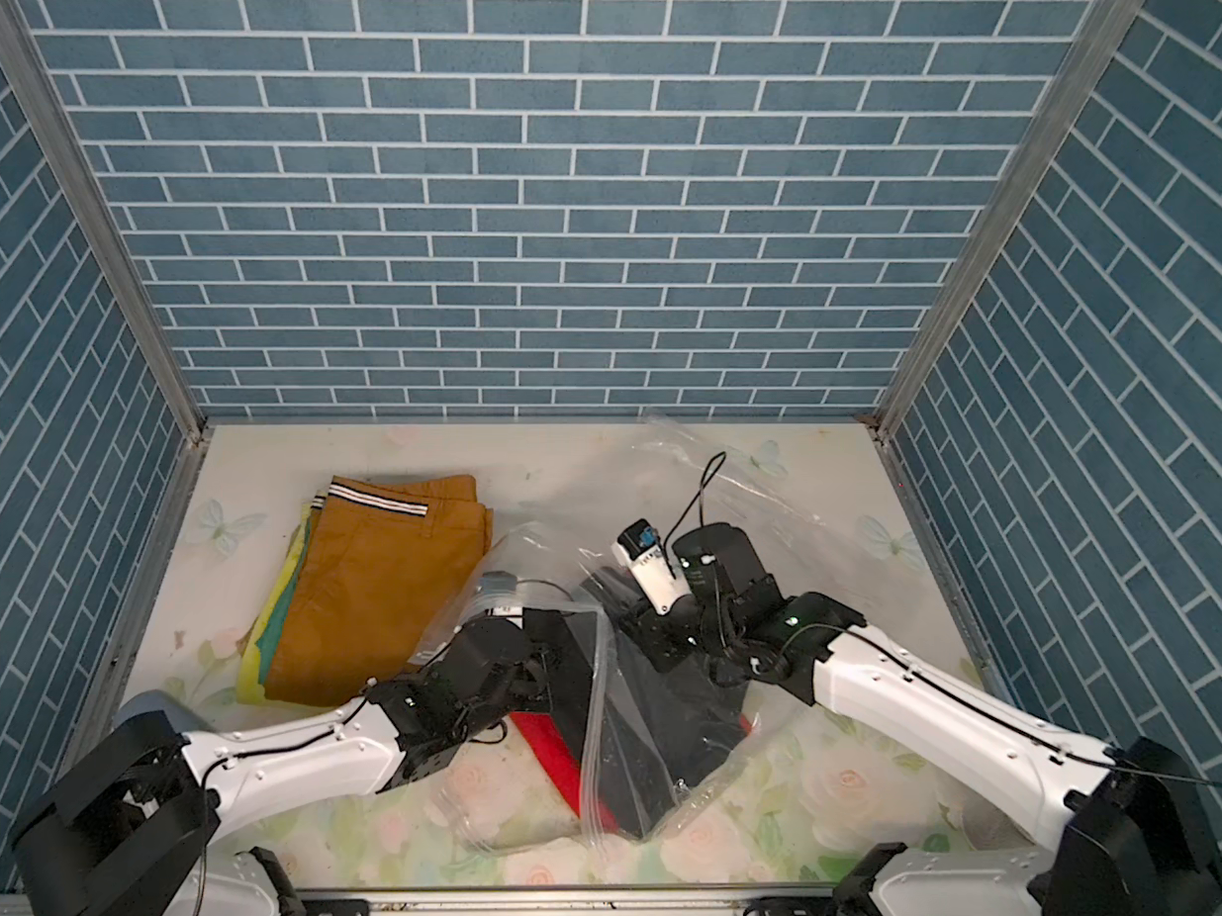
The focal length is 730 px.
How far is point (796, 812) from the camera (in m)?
0.839
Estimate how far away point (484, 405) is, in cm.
125.4
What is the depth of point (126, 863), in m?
0.424
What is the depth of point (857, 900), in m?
0.664
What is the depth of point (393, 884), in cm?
78.8
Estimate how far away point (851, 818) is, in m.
0.842
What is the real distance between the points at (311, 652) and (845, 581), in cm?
73.5
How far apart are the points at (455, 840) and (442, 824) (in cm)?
2.2
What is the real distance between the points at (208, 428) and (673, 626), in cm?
89.4
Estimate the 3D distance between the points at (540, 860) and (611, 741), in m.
0.192
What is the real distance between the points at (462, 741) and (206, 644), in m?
0.486
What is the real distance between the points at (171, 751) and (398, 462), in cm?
74.1
